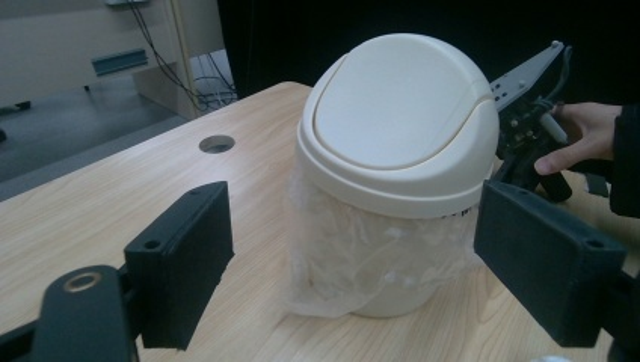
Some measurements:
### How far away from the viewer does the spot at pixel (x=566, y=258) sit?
Seen from the camera, the spot at pixel (x=566, y=258) lies at a depth of 2.6 in.

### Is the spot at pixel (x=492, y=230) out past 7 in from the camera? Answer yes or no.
no

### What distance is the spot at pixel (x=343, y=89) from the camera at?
The estimated depth of the spot at pixel (x=343, y=89) from the camera is 8.4 in.

